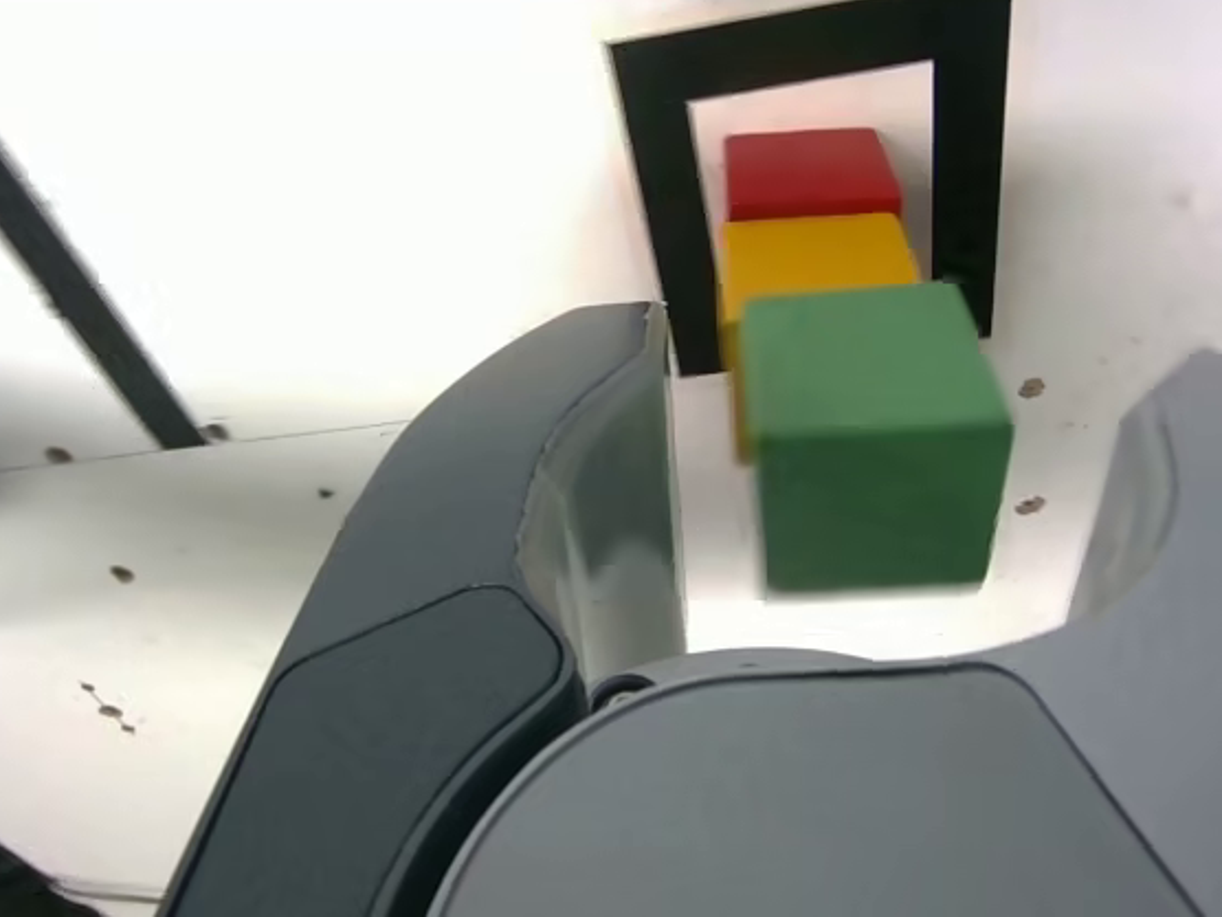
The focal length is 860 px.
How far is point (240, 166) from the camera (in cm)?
23.6
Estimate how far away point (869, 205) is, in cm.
19.6
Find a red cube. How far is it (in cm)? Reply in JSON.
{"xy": [816, 170], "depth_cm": 20.7}
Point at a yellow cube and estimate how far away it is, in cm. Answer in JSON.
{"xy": [796, 256], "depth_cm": 18.3}
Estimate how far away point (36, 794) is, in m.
0.480
